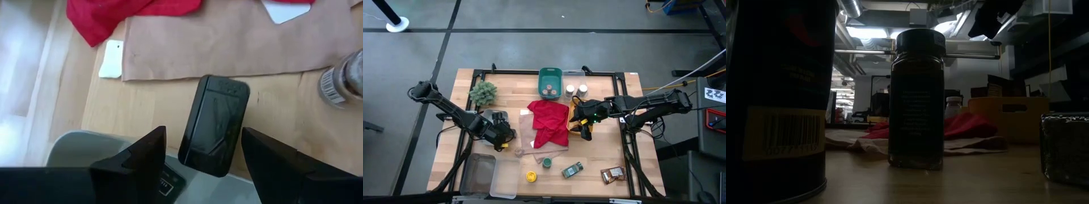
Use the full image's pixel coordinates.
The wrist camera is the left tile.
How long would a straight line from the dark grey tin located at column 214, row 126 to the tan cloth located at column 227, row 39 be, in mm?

121 mm

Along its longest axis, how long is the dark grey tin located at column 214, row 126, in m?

0.058 m

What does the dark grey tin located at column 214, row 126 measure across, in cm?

3.1 cm

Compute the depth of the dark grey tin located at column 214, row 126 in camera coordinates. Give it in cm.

10.8 cm

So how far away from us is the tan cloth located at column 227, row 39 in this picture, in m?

0.193 m

